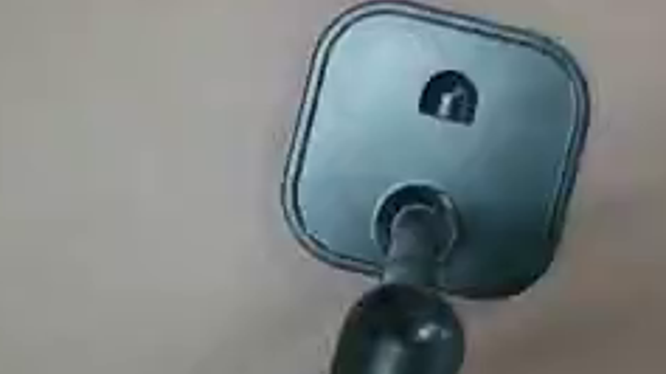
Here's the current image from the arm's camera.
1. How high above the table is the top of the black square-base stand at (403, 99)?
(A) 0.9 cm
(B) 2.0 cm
B
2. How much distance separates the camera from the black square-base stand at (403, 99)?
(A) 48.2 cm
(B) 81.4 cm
A
